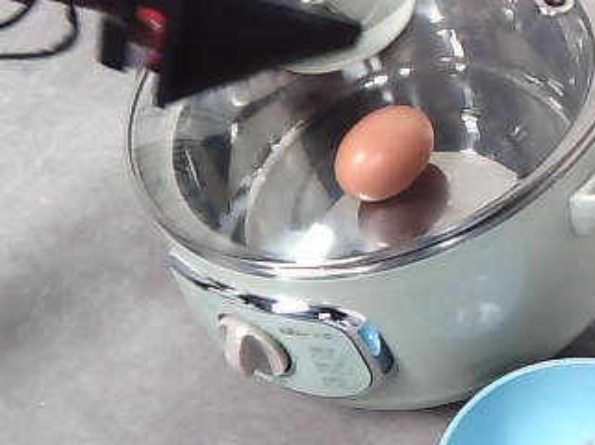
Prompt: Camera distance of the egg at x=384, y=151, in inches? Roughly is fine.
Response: Depth: 17 in.

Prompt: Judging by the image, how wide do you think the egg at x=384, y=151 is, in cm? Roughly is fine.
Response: The egg at x=384, y=151: about 6 cm.

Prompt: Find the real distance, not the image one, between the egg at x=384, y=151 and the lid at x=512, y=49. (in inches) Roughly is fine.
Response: That's roughly 3 in.

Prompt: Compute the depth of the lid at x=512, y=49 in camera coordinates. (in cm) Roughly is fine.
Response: Roughly 43 cm.

